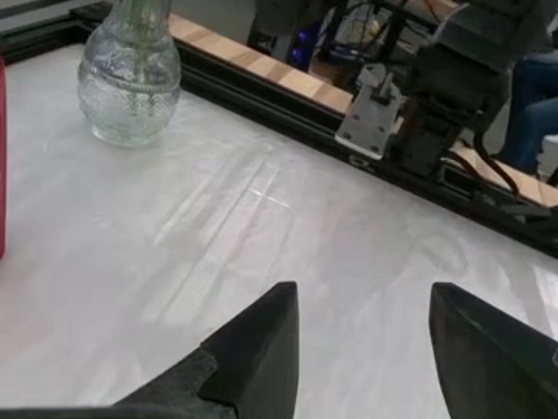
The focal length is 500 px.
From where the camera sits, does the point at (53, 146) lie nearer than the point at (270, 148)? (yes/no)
Yes.

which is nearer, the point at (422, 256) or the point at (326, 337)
Should be the point at (326, 337).

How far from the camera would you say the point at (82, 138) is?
The point at (82, 138) sits about 39.5 centimeters away.

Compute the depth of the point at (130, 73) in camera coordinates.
I'd say 36.5 centimeters.

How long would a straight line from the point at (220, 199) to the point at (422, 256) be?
approx 17.1 centimeters

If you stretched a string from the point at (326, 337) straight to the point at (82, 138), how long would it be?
I get 23.8 centimeters.

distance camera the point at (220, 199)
Roughly 38.8 centimeters from the viewpoint.

